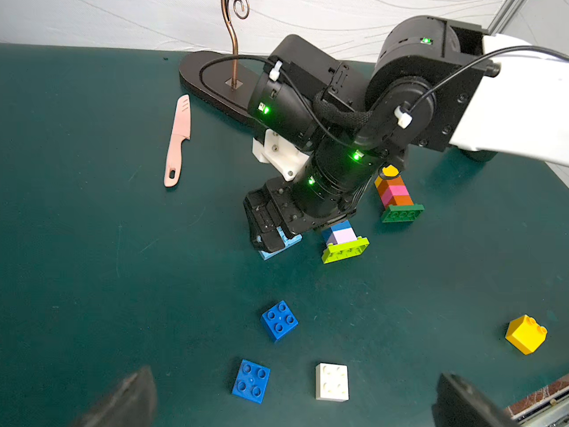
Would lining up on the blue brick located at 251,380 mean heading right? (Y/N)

N.

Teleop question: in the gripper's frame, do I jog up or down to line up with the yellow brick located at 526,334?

down

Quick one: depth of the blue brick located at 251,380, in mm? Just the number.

310

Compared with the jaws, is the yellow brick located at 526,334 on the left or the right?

right

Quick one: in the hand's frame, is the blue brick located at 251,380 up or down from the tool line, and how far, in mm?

down 188

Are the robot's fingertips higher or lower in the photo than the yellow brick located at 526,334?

Lower.

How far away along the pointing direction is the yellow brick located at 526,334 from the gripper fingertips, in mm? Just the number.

233

